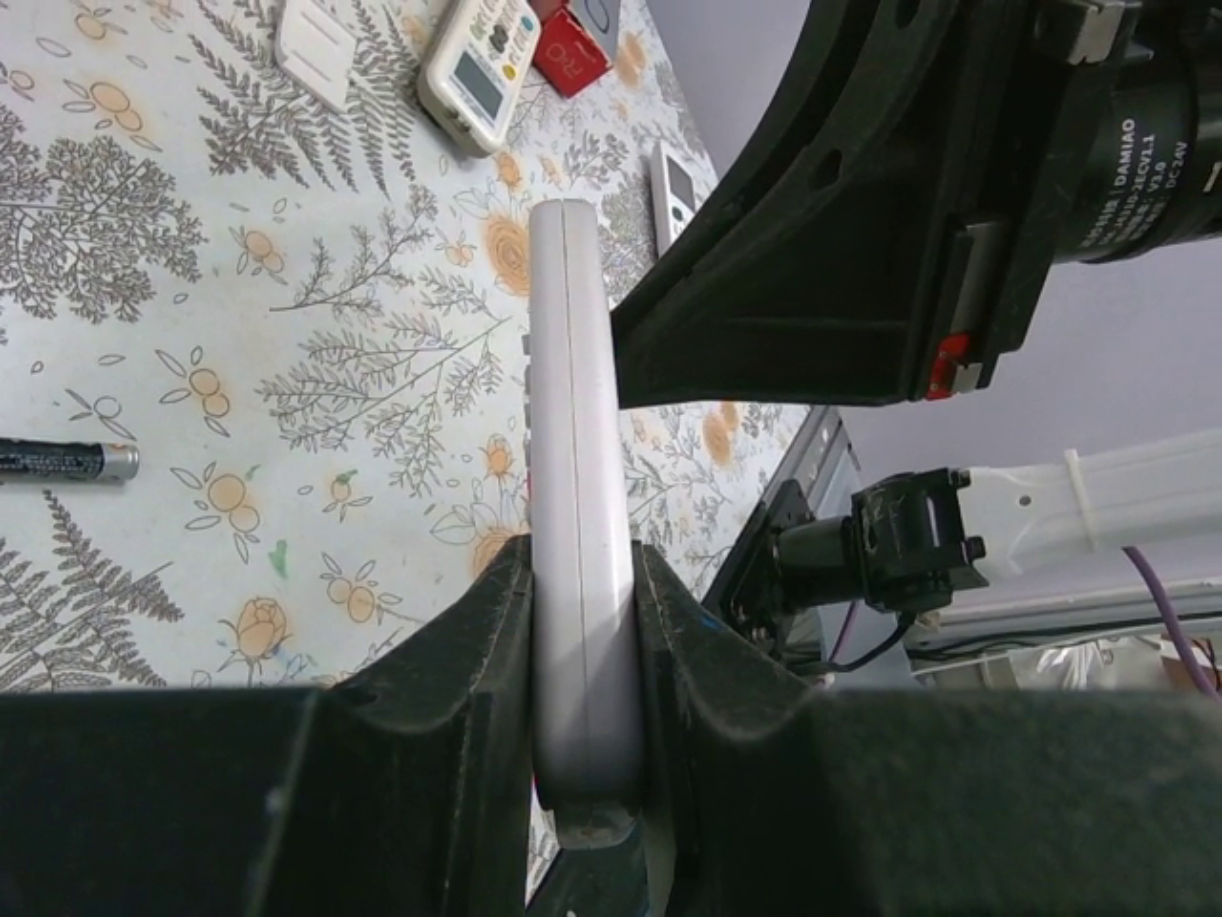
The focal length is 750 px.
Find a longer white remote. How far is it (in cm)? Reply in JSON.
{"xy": [587, 673], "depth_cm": 10.6}
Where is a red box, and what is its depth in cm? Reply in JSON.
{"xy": [579, 39], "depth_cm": 44.6}
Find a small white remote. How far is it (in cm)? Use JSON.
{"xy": [478, 62], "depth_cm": 37.5}
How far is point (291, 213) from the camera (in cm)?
28.5
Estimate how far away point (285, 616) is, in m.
0.24
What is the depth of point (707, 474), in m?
0.52
